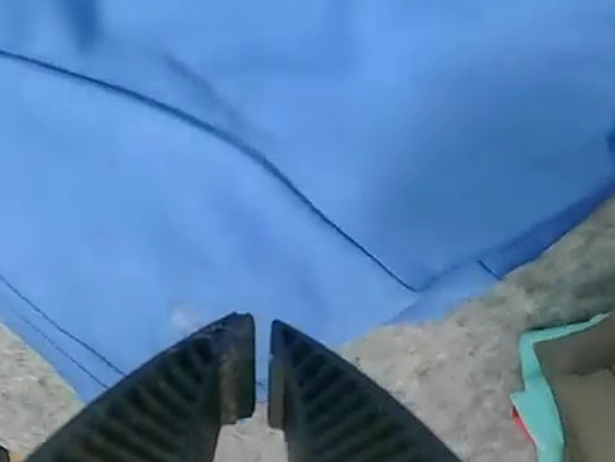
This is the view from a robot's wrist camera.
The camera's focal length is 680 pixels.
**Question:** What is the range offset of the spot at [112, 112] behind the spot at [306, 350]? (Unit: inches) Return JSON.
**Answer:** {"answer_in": 1.9}

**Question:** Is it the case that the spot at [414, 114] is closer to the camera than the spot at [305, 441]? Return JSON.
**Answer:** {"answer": false}

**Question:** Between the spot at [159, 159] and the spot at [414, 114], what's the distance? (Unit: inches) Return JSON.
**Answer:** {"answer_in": 2.6}

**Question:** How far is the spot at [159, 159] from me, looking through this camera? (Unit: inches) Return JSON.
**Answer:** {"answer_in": 7.0}

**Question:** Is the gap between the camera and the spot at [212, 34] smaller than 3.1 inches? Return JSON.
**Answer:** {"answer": false}

